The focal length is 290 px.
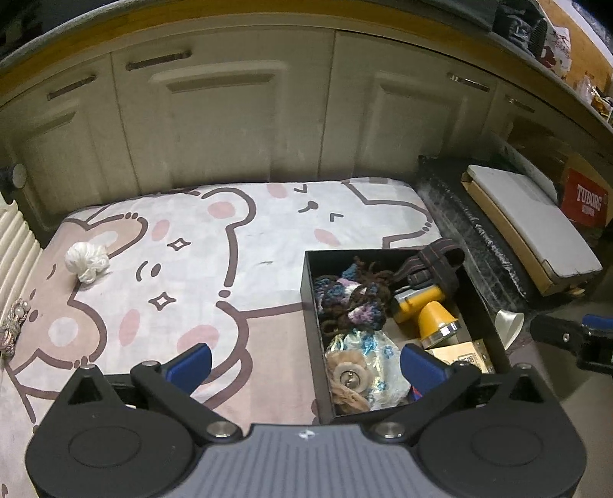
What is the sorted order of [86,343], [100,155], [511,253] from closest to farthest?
1. [86,343]
2. [511,253]
3. [100,155]

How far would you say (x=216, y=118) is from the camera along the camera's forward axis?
1.296 feet

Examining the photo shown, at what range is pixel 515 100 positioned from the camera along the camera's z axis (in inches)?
15.63

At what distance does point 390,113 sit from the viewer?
1.419 feet

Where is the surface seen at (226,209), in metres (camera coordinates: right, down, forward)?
(-0.127, -0.112, 0.435)

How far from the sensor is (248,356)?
0.291m

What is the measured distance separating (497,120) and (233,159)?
22.06 inches

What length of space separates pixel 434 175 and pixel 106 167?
59.9 centimetres

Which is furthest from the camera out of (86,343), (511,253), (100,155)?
(100,155)

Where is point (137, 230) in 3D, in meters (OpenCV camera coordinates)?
(-0.270, -0.079, 0.398)

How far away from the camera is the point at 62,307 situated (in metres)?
0.301

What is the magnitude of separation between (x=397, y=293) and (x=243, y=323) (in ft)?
0.579

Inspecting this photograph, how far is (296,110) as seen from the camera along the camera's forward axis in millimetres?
412

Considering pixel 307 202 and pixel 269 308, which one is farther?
pixel 307 202

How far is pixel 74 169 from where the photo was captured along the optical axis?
0.379 meters

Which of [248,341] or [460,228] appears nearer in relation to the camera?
[248,341]

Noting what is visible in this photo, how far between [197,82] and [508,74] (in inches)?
22.58

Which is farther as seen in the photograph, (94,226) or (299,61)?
(94,226)

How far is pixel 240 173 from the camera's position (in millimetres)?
487

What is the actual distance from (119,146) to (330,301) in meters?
0.444

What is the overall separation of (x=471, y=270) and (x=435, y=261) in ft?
0.454

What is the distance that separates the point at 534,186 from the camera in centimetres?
39.7

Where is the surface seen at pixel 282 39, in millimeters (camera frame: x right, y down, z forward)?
(-35, -352, 308)
